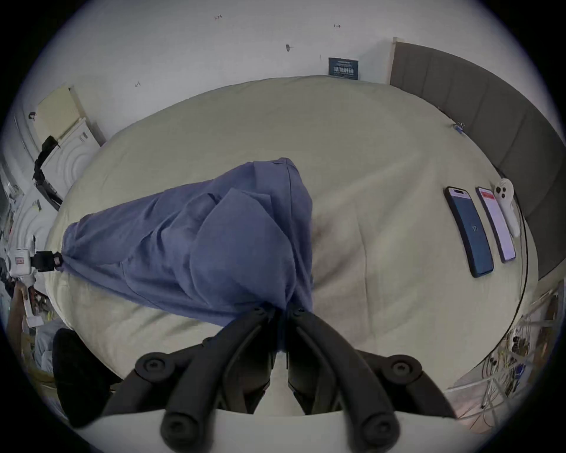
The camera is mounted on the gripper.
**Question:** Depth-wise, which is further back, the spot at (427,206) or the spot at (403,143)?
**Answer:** spot at (403,143)

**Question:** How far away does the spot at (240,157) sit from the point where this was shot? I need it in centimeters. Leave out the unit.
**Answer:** 24.3

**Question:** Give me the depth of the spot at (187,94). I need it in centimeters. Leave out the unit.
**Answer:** 70.9

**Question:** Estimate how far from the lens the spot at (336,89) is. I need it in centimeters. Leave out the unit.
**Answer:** 43.4

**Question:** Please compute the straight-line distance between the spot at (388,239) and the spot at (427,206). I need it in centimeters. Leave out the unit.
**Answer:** 9.6

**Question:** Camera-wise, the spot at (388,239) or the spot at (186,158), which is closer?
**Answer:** spot at (388,239)

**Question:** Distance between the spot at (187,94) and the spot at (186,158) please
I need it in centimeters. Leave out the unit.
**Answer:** 91.9

